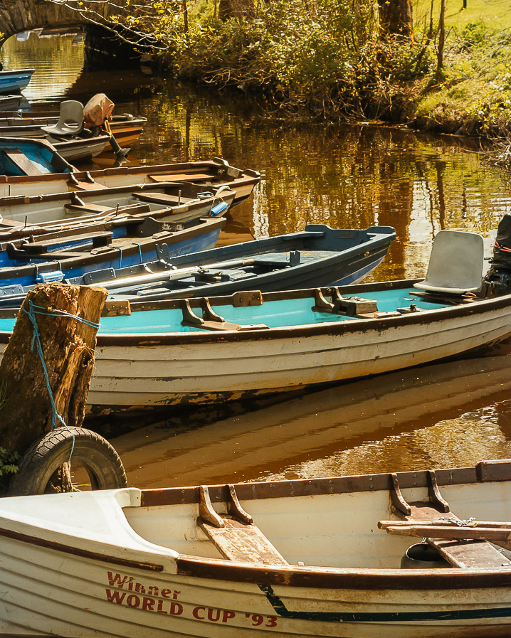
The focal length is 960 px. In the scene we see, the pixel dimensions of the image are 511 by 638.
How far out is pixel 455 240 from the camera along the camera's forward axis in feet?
36.2

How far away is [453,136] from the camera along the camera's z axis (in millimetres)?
23020

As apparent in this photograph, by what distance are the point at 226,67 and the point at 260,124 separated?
4.96m

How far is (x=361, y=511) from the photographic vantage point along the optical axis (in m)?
6.50

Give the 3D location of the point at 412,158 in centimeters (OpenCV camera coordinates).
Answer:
(349, -358, 2114)

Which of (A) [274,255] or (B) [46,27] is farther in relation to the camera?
(B) [46,27]

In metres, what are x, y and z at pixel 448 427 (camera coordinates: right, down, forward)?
(1.92, 1.07, 9.59)

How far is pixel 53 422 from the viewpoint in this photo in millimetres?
6342

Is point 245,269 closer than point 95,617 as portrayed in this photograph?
No

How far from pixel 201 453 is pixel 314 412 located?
4.76ft

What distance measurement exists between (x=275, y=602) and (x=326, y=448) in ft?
12.2

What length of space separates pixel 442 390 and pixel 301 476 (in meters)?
2.57

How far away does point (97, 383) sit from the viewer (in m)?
8.56

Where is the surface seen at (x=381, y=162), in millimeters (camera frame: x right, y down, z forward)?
(2774, -3439, 20859)

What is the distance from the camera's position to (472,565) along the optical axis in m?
5.90

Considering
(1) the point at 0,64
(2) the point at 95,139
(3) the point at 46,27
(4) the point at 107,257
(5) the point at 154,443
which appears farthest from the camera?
(3) the point at 46,27

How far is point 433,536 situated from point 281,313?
4.18 metres

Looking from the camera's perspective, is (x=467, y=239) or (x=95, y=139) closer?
(x=467, y=239)

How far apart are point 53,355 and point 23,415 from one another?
0.45m

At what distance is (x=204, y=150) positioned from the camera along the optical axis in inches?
893

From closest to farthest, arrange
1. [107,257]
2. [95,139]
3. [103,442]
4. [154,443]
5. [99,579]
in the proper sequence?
[99,579]
[103,442]
[154,443]
[107,257]
[95,139]

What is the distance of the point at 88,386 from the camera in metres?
6.77

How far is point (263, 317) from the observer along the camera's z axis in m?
9.87
